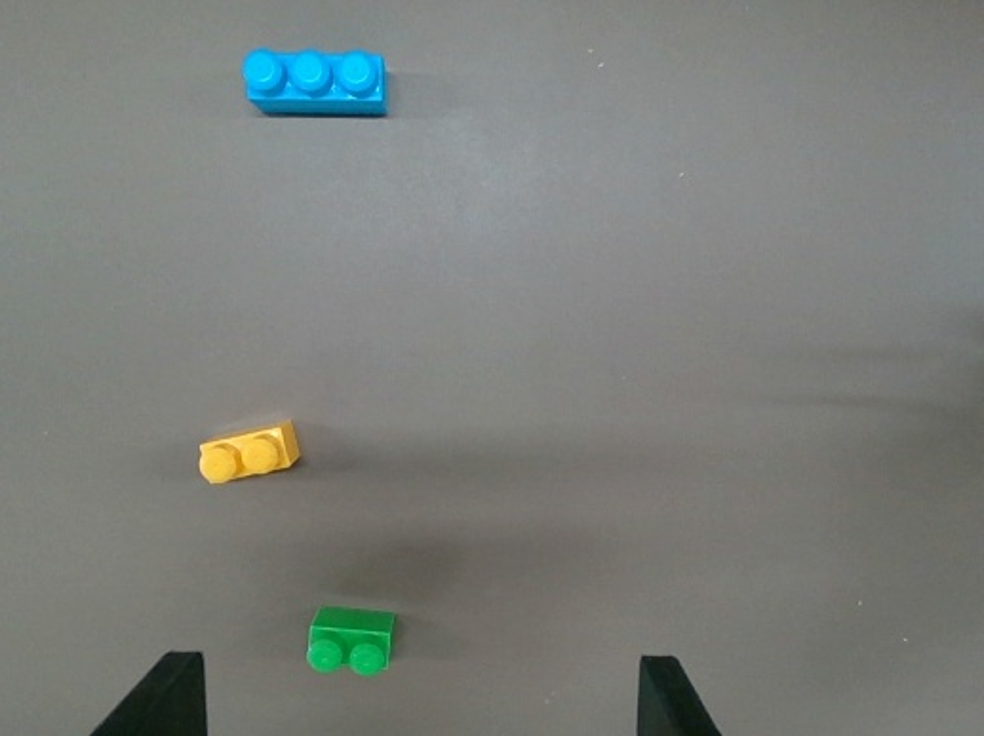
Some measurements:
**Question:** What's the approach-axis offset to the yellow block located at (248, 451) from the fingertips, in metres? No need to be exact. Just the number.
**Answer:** 0.37

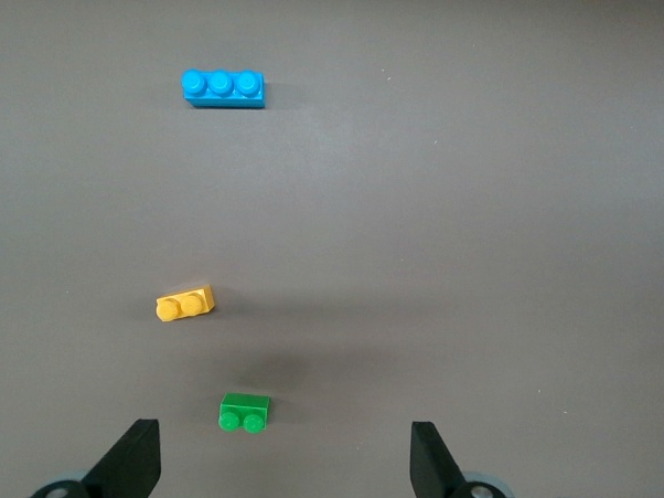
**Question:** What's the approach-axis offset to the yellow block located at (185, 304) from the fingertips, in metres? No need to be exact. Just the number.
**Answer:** 0.37

